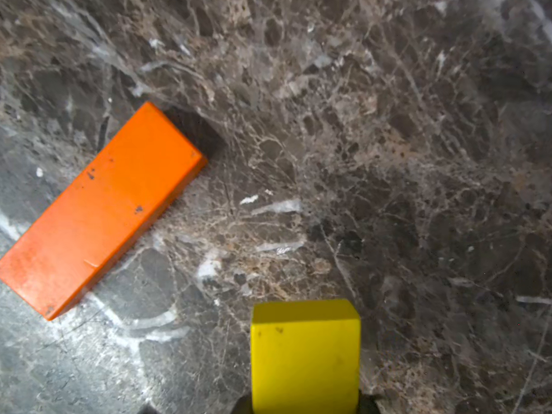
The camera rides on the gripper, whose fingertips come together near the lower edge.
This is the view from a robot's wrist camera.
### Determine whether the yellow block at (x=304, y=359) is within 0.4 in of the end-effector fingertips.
no

